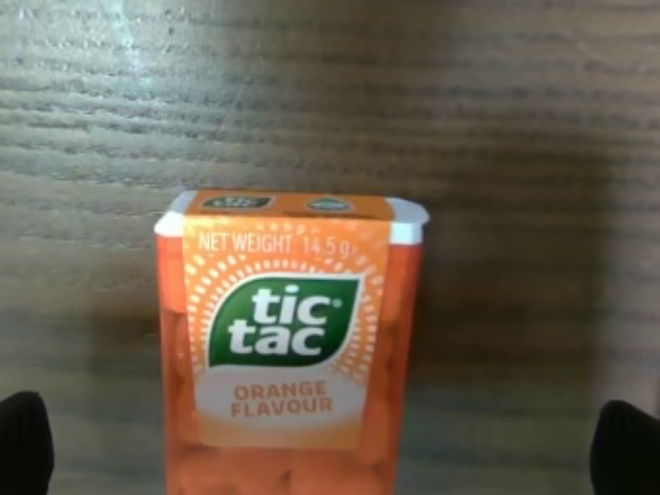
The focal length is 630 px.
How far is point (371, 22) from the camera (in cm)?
9.7
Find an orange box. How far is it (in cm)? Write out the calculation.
Location: (286, 264)
Endpoints: (164, 372), (404, 372)
Size in the image = 404 - 164 = 240 px
True size ≈ 3.4 cm
Distance = focal length · true size / size in the image = 630 · 3.4 / 240 = 8.9 cm
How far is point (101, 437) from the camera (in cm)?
11.2
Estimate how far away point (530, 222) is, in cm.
10.6
